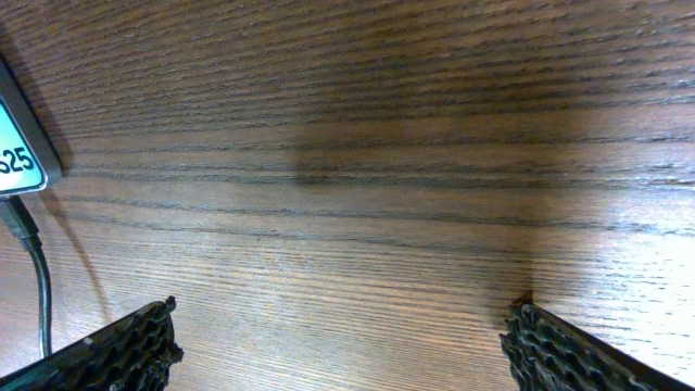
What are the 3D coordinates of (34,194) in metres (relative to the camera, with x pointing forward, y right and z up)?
(0.163, -0.145, 0.000)

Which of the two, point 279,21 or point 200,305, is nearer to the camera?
point 279,21

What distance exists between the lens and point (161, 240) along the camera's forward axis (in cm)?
14.2

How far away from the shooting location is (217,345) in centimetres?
16.1

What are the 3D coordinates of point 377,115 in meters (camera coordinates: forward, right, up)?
(0.088, 0.008, 0.020)

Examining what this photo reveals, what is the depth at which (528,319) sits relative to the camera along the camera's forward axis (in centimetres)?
9.1

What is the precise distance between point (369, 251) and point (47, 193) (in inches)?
6.04

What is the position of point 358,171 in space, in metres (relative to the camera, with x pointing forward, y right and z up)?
(0.096, 0.004, 0.006)

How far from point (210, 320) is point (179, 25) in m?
0.12

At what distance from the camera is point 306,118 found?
9.5 cm

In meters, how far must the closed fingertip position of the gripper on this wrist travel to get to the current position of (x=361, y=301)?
0.02

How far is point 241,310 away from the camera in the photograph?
0.14m

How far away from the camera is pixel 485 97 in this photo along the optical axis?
0.08 metres

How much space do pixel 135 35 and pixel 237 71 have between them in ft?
0.12

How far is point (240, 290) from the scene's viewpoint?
13.7cm

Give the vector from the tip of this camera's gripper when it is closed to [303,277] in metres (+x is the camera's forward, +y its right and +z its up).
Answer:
(0.027, -0.014, 0.006)

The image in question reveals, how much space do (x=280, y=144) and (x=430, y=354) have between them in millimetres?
83

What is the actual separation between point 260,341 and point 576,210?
0.412 feet

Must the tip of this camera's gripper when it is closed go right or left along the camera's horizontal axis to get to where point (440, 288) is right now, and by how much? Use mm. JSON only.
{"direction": "right", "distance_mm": 28}

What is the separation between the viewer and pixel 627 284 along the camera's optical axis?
8.3 cm

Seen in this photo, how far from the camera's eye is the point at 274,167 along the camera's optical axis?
0.11 metres

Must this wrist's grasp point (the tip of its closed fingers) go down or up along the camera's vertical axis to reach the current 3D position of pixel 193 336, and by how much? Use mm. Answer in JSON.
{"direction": "down", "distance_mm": 32}

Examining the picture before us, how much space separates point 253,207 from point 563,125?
8.9 cm

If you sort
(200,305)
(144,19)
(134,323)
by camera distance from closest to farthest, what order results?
(134,323), (144,19), (200,305)

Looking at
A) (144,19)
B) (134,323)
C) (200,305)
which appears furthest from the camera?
(200,305)

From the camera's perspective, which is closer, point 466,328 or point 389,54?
point 389,54

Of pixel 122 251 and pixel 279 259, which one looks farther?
pixel 122 251
